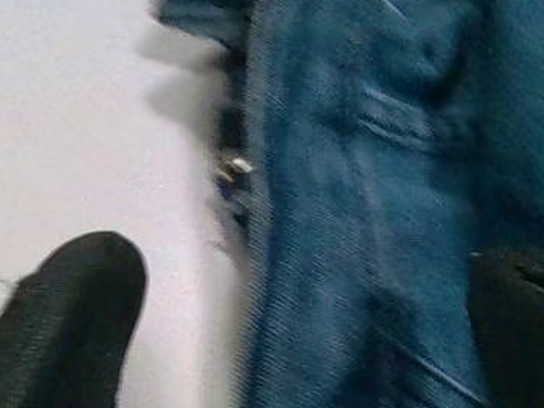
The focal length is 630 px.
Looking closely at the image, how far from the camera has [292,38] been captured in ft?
0.505

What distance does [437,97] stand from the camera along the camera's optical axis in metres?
0.163

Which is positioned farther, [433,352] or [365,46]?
[365,46]

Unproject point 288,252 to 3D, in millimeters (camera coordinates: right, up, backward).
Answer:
(3, -10, -131)

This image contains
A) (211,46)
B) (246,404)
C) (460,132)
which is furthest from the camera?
(211,46)

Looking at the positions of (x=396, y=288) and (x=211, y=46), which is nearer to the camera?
(x=396, y=288)

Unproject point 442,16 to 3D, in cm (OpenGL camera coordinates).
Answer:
(4.7, 5.1, -17.4)

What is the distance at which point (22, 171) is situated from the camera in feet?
0.612

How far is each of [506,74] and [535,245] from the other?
0.152ft

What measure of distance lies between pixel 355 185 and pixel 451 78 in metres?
0.043

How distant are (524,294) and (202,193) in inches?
4.32

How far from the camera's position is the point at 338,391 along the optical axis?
118 millimetres

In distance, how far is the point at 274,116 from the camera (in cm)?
14.5

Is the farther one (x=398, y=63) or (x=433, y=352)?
(x=398, y=63)

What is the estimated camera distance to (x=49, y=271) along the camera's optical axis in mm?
83

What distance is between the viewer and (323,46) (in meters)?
0.156

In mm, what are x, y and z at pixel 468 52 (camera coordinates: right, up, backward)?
(51, 39, -165)

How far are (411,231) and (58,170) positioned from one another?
0.107 m

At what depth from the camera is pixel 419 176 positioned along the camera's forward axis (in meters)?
0.150

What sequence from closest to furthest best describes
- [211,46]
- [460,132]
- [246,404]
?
[246,404] → [460,132] → [211,46]

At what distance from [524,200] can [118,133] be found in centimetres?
12.2

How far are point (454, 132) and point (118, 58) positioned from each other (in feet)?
0.408

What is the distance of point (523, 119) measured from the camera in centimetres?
13.9
